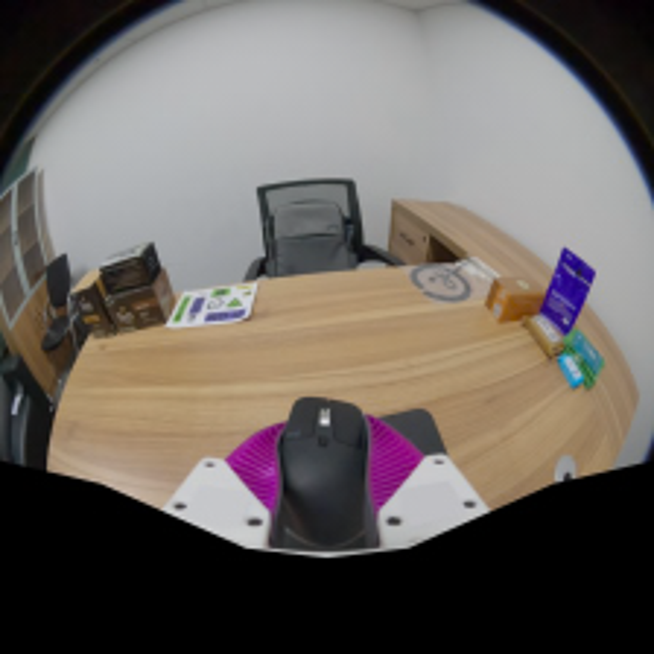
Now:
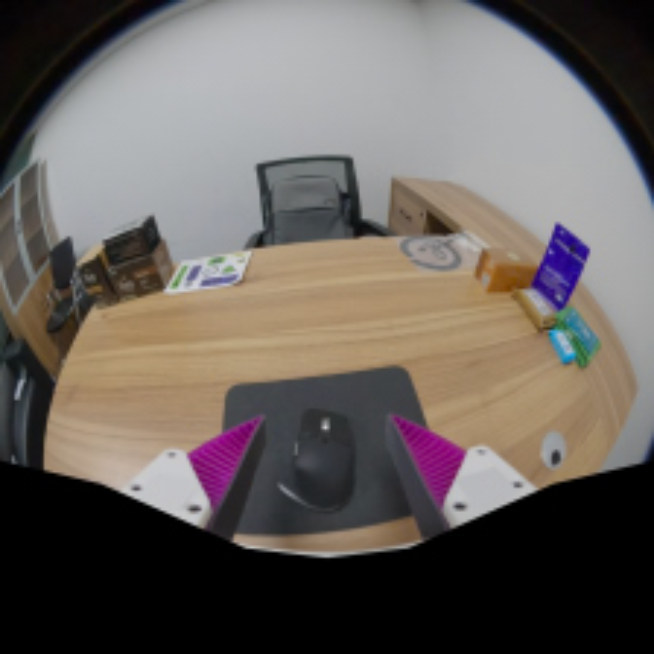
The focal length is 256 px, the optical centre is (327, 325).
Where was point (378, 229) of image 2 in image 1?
[382, 255]
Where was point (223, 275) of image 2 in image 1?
[229, 310]
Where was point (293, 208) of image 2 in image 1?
[296, 234]
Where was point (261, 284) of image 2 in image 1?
[271, 321]
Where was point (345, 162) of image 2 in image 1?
[348, 185]
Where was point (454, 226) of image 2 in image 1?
[459, 252]
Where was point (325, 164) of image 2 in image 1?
[327, 188]
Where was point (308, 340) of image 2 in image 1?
[326, 384]
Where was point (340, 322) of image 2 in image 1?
[358, 363]
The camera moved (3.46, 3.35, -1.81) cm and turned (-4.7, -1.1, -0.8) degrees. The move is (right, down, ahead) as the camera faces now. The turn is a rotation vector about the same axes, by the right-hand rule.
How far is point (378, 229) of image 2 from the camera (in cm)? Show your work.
Match in image 1: (382, 255)
Lens distortion: too large to triangulate
Depth by eye ≈ 102.0 cm
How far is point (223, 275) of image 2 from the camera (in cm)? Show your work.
Match in image 1: (229, 310)
Lens distortion: too large to triangulate
Depth by eye ≈ 52.7 cm
